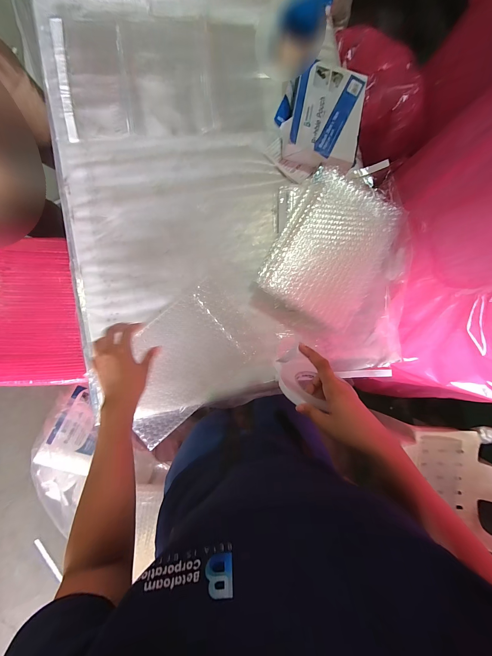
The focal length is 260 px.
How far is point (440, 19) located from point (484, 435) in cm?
202.5

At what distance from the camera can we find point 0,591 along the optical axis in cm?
108.2

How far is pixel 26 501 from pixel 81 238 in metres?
1.288

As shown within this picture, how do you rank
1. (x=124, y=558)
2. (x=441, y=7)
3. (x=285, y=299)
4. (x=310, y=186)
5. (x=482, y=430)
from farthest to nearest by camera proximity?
(x=441, y=7), (x=482, y=430), (x=310, y=186), (x=285, y=299), (x=124, y=558)

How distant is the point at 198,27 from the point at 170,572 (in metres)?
0.939

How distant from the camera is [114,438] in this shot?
1.219 ft

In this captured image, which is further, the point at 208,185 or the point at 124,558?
the point at 208,185

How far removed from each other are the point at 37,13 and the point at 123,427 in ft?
2.824

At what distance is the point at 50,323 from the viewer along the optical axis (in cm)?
62.2

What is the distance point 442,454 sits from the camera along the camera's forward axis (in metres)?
1.020

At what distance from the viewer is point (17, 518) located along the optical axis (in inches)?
44.31

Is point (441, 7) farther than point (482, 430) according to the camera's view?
Yes

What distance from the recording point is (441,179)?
46.2 centimetres

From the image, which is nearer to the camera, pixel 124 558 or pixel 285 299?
pixel 124 558

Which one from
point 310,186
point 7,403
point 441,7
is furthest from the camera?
point 441,7

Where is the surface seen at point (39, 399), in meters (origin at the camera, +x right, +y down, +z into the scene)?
(-0.915, 0.318, 1.163)

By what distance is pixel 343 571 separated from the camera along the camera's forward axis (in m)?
0.298

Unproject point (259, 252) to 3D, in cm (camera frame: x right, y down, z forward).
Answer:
(2.8, -16.1, 55.7)

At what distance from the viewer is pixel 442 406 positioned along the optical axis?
1445 millimetres

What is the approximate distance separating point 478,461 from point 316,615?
1.111 meters

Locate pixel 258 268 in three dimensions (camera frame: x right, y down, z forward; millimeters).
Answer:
(26, -126, 553)

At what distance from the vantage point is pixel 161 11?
1.872ft

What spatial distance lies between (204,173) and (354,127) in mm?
338
